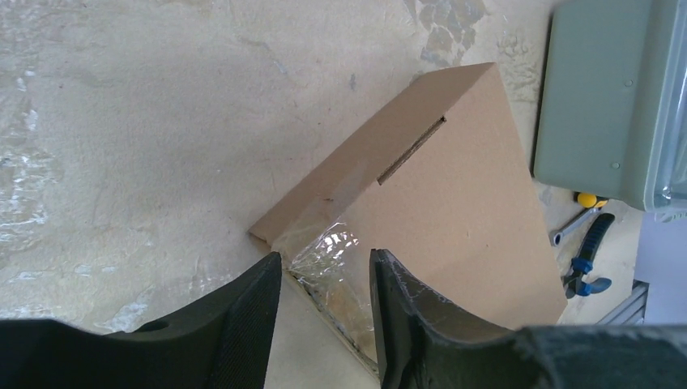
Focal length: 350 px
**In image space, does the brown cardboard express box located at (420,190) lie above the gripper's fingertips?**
yes

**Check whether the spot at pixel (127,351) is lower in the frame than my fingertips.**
yes

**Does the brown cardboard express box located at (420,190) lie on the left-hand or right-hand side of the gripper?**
right

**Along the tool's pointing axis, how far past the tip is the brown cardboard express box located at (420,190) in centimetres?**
~5.5 centimetres

